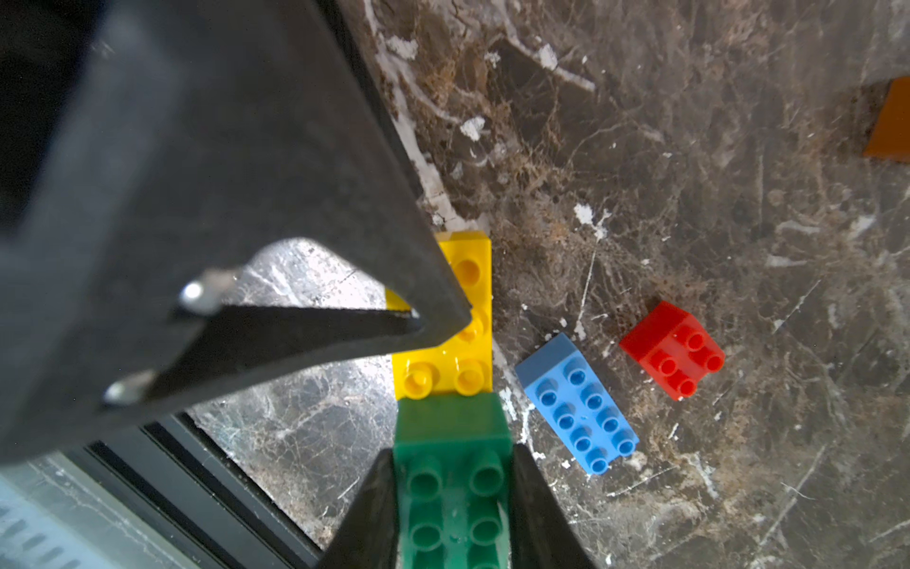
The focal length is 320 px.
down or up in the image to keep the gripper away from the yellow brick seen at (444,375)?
down
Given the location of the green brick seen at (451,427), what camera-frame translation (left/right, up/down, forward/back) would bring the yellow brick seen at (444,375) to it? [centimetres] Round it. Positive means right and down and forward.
+0, +1, -1
